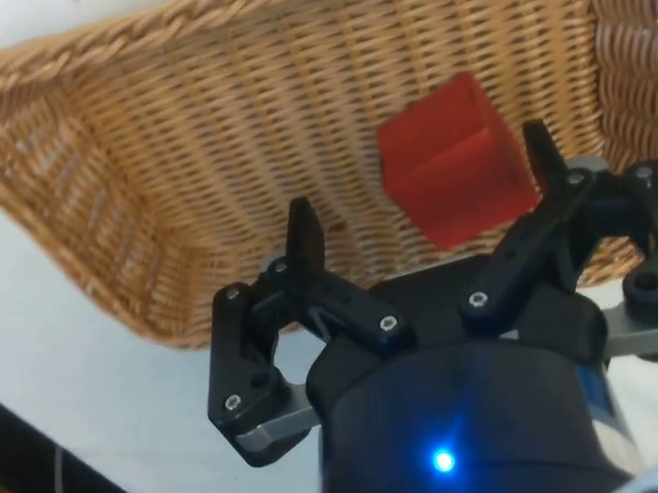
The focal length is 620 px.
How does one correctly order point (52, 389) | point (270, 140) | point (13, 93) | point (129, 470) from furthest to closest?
1. point (129, 470)
2. point (52, 389)
3. point (270, 140)
4. point (13, 93)

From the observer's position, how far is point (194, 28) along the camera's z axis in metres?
0.219

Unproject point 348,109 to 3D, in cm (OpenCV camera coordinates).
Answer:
(0.8, -7.1, 29.8)

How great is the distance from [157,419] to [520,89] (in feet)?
1.305

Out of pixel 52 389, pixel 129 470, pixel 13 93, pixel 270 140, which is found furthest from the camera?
pixel 129 470

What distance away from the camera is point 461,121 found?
10.34 inches

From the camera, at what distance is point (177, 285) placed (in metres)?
0.364

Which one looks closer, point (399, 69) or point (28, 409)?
point (399, 69)

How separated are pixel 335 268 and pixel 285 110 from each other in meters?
0.095

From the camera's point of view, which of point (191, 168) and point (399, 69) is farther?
point (191, 168)

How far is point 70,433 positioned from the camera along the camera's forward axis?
55.4 centimetres

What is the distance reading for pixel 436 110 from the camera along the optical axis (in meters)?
0.278

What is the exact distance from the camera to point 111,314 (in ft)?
1.103

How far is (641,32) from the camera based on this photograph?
245 mm

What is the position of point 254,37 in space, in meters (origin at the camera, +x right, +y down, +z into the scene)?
(-0.034, -0.097, 0.276)

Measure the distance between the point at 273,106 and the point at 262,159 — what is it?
3.2cm

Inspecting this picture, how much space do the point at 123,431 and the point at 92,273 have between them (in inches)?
10.89

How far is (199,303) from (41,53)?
0.174 m

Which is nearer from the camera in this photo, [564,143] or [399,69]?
[399,69]

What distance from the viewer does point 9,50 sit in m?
0.233

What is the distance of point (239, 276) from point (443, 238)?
0.133 meters

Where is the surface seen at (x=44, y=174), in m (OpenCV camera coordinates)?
(-0.133, -0.039, 0.292)

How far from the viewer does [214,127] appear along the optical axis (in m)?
0.306
